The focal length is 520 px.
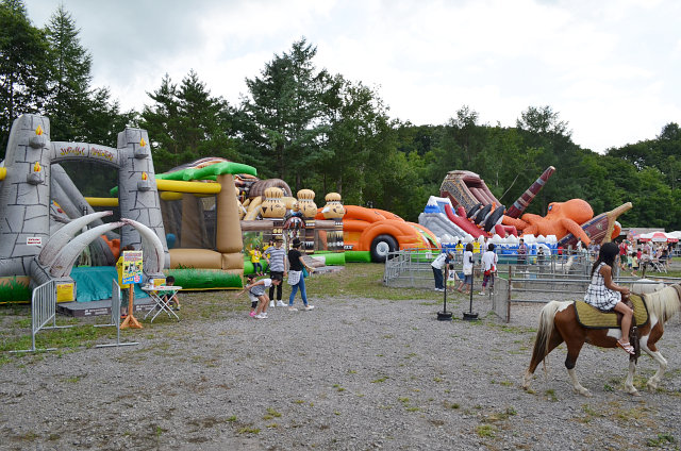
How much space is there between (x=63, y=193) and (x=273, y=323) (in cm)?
770

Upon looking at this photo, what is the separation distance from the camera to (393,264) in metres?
15.9

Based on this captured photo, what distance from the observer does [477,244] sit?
17.2m

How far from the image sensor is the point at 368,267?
2169 cm

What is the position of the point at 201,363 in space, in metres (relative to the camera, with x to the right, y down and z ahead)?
(-1.81, 1.80, 6.79)

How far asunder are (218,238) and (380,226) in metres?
10.2

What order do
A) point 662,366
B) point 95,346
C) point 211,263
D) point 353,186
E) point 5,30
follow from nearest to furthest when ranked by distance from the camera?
1. point 662,366
2. point 95,346
3. point 211,263
4. point 5,30
5. point 353,186

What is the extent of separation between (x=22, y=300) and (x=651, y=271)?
74.8 feet

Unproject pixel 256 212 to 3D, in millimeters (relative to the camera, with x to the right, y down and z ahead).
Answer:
(-2995, -477, 18688)

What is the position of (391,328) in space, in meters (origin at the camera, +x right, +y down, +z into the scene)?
(0.89, 1.82, 9.23)

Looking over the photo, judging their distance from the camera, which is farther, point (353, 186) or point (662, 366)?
point (353, 186)

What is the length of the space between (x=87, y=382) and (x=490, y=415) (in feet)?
14.6

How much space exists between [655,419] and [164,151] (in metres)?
30.9

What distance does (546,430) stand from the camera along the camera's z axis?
4641 millimetres

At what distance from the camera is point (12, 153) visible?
1155 cm

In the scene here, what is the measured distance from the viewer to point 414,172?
42656 millimetres

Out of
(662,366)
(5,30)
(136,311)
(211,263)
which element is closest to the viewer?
(662,366)

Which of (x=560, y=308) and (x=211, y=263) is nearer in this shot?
(x=560, y=308)

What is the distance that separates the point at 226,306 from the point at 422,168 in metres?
38.2

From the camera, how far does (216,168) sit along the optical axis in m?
14.3

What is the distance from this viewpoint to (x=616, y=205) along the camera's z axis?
47.1m

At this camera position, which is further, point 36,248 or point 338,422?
point 36,248

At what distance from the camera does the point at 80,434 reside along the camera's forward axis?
448 cm
